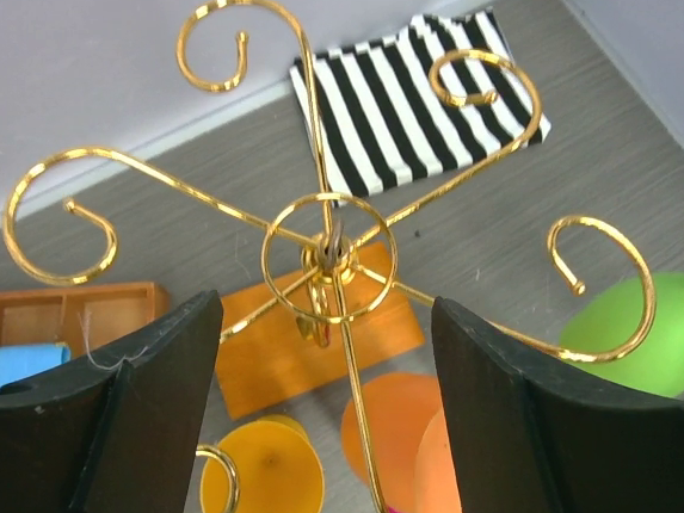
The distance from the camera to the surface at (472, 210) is 55 cm.
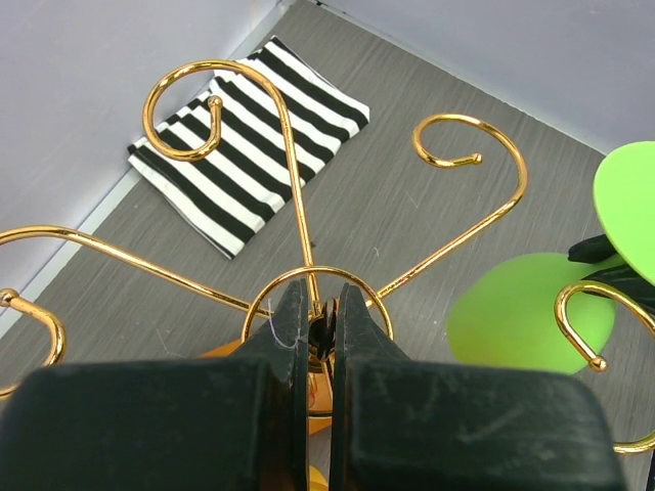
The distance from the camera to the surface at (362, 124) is 56 cm.
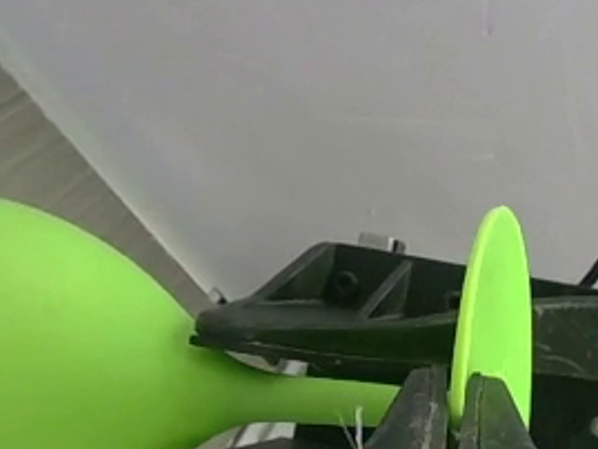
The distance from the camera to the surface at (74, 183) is 71 cm.
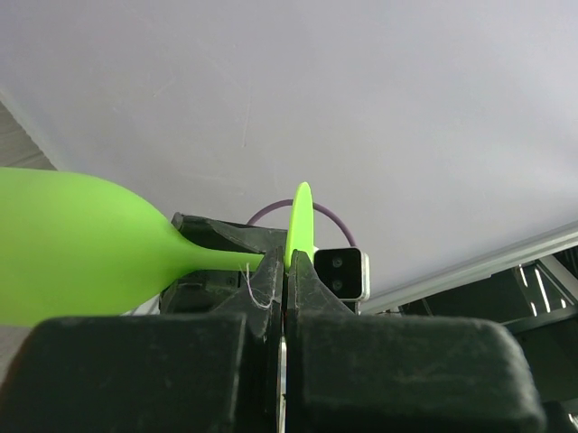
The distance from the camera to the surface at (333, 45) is 57 cm.
